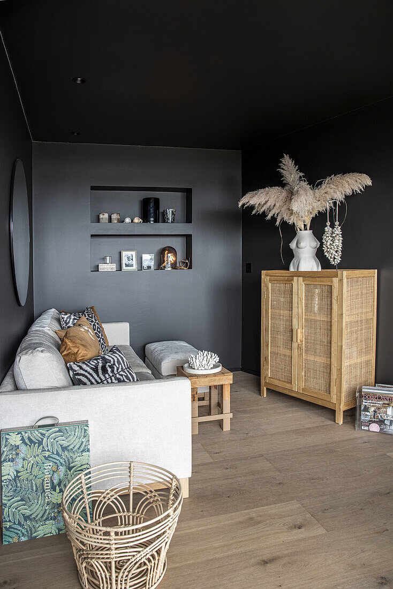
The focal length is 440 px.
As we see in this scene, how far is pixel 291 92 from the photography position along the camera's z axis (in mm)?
3281

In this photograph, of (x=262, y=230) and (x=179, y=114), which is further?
(x=262, y=230)

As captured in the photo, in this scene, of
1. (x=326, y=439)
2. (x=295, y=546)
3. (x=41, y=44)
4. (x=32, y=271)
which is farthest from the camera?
(x=32, y=271)

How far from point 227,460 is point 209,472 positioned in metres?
0.20

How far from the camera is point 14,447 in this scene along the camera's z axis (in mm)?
1944

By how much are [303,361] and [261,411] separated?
0.55 m

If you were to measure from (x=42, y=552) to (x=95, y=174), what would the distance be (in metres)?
3.63

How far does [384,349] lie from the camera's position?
3602 millimetres

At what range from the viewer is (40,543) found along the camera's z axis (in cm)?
199

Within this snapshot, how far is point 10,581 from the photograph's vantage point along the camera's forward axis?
174cm

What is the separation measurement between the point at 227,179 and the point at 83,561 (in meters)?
4.18

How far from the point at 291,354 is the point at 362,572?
86.0 inches

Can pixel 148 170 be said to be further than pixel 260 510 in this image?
Yes

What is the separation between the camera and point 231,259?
5109mm

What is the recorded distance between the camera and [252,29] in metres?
2.39

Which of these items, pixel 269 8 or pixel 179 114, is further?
pixel 179 114

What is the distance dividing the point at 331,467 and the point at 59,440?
164cm

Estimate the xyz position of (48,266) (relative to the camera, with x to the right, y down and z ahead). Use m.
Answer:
(-1.52, -0.29, 4.56)

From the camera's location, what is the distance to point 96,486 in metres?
2.15

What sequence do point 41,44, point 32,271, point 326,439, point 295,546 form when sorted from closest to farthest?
1. point 295,546
2. point 41,44
3. point 326,439
4. point 32,271

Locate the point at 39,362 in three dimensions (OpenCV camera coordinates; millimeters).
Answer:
(-764, 332, 2154)

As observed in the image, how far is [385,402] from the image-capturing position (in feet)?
10.7

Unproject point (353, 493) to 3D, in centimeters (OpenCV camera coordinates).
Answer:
(84, 107, 238)
